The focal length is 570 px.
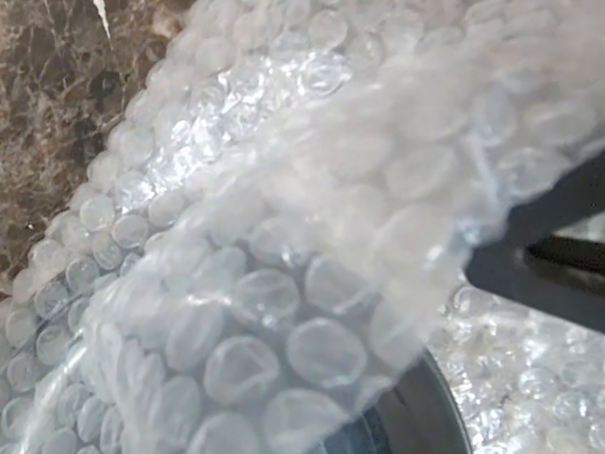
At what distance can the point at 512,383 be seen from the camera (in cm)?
20.7

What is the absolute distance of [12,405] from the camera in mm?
141

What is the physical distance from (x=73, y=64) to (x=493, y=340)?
156 mm

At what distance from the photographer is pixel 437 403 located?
0.177 m

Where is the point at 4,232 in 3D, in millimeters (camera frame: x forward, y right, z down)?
(161, -92, 2)

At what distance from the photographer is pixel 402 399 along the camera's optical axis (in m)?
0.177

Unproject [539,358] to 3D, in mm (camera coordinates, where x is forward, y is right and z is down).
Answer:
(210, 70, 37)

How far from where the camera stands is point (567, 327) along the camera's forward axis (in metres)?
0.213

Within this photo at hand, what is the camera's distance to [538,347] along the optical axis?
0.210 metres

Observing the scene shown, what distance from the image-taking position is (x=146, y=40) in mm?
175

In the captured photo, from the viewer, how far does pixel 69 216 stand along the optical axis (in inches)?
6.45

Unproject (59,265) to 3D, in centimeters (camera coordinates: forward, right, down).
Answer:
(15.6, -7.0, 1.1)

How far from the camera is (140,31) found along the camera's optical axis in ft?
0.573
